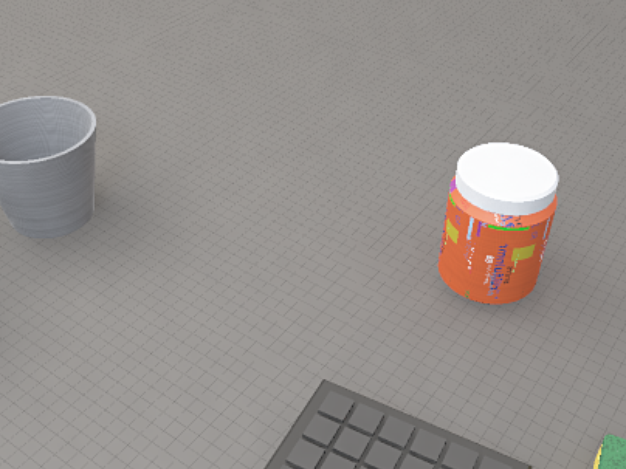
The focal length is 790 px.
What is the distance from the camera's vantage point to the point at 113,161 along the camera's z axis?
675mm

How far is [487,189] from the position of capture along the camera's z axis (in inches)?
19.44

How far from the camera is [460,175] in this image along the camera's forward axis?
1.665ft

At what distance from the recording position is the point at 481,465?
0.431 m

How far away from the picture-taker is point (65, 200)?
1.891 ft

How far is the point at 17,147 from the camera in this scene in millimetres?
613

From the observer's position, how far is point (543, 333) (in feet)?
1.737

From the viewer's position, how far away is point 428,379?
0.498 m
